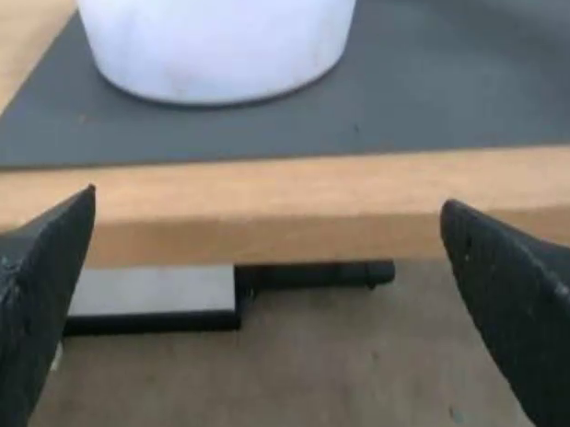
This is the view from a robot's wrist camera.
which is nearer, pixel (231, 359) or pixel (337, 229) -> Pixel (337, 229).
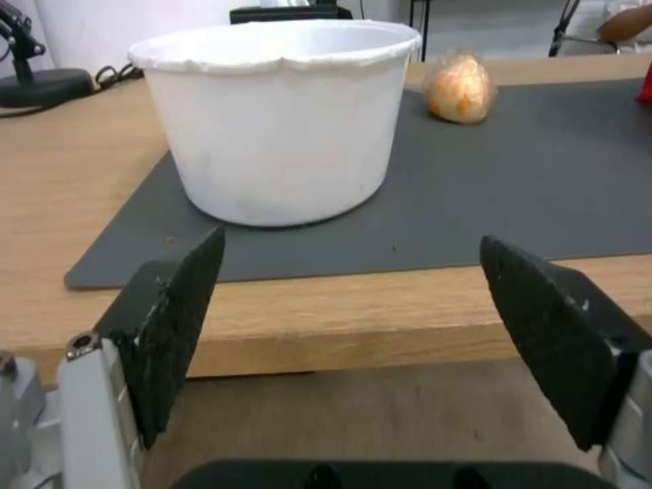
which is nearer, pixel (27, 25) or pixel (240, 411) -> Pixel (27, 25).
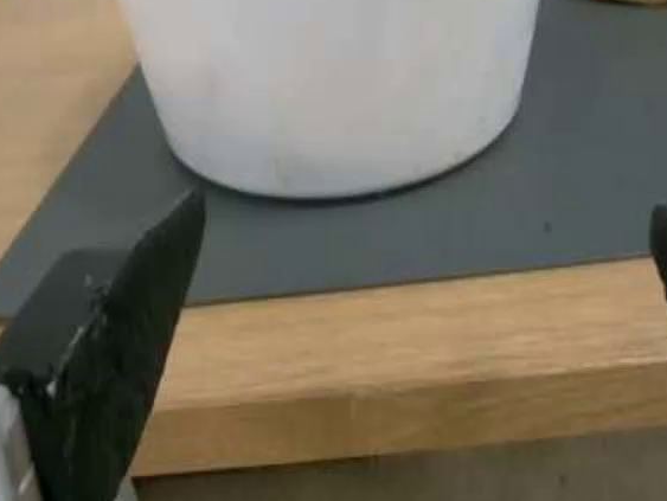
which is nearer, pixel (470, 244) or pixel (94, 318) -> Pixel (94, 318).
